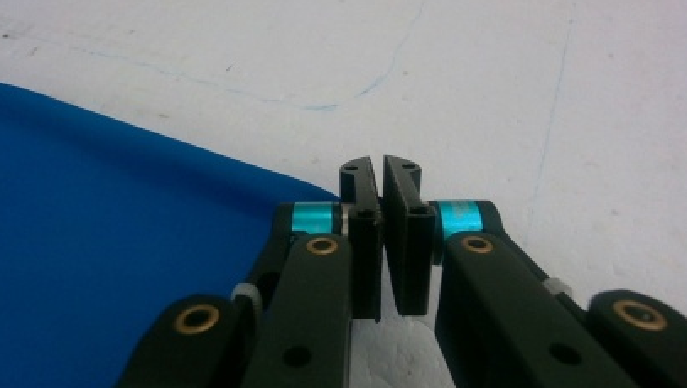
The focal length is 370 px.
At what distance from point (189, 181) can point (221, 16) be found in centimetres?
11.7

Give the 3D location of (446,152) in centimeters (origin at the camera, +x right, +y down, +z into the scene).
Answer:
(4.0, -1.6, 14.2)

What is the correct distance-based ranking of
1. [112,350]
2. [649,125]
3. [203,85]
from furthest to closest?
[203,85]
[649,125]
[112,350]

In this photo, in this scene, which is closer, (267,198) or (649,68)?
(267,198)

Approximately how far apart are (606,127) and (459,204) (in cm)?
9.6

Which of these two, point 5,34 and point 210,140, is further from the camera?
point 5,34

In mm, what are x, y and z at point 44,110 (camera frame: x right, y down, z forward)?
(-141, -39, 170)

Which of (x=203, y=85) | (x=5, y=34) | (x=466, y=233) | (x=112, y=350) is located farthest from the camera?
(x=5, y=34)

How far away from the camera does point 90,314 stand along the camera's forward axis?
0.12 m

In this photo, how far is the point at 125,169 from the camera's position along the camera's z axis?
0.15 metres

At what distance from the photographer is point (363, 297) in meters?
0.09

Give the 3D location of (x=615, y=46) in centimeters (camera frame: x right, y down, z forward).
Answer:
(12.2, -6.7, 16.4)

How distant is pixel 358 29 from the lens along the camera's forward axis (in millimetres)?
188

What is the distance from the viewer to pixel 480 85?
15.9 centimetres

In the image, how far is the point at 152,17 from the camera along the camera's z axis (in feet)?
0.70

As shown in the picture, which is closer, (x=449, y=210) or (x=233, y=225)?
(x=449, y=210)

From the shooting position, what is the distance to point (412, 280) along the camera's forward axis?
0.09 m

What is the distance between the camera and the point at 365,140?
0.15m

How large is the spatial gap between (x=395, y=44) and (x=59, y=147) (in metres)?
0.16

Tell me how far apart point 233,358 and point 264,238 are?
6.4 centimetres

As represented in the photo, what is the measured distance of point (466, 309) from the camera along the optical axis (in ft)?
0.21

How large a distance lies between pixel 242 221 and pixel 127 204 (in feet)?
0.16

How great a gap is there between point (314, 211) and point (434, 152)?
0.07 metres
